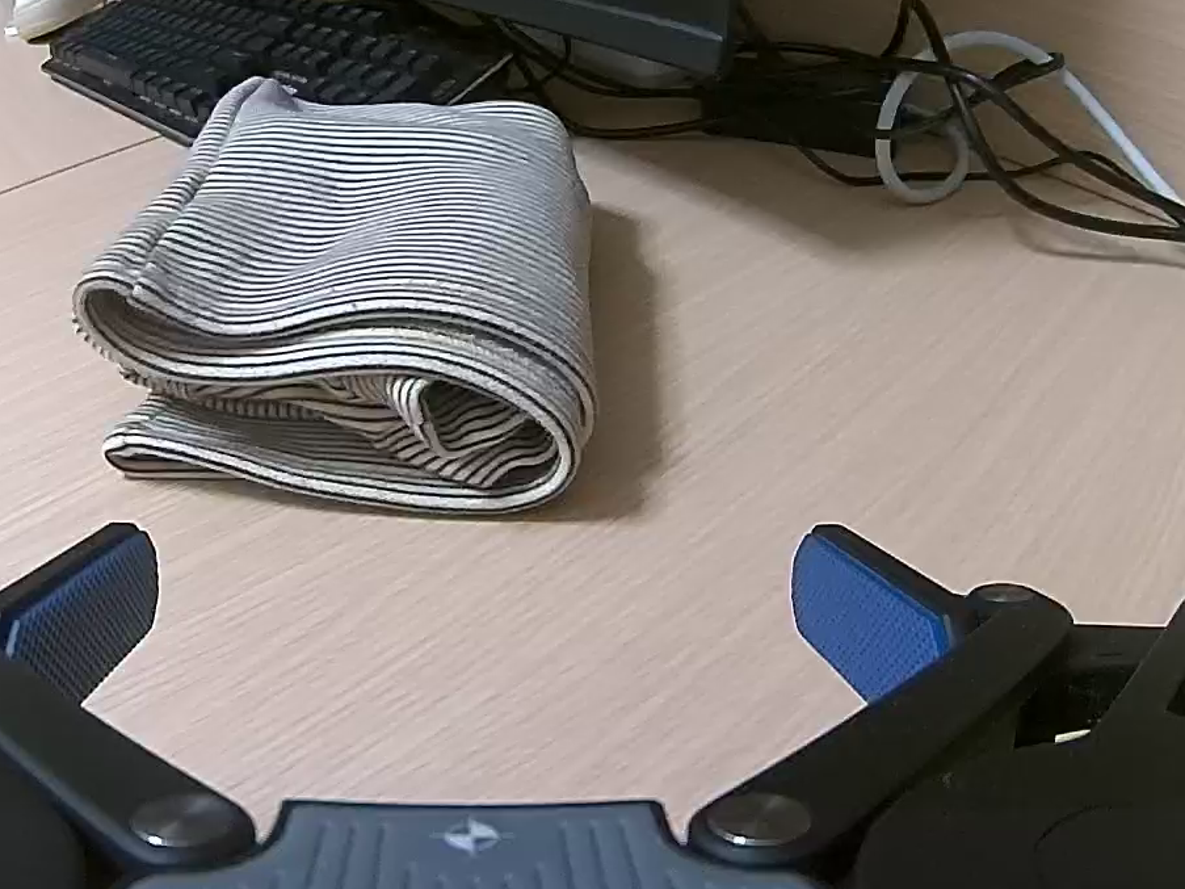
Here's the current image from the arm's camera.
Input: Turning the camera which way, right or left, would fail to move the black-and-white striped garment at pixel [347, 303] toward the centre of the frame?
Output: right
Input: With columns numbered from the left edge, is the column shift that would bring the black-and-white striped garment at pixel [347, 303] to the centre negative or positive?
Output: positive
